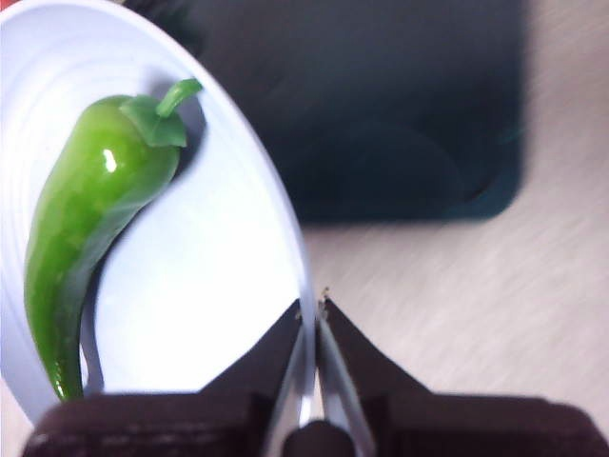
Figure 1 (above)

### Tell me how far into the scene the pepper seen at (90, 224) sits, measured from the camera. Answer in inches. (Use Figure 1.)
6.2

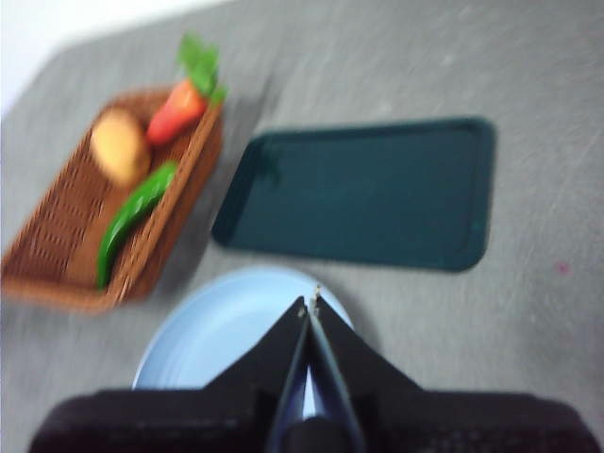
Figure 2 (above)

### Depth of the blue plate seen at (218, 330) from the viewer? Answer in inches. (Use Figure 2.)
15.4

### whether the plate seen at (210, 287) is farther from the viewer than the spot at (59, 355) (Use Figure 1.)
No.

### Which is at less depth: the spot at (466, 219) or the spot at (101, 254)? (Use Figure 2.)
spot at (466, 219)

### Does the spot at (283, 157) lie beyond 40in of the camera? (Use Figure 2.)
No.

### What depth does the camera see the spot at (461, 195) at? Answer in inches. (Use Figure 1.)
8.2

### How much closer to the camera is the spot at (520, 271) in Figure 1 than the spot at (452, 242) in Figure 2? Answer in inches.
5.8

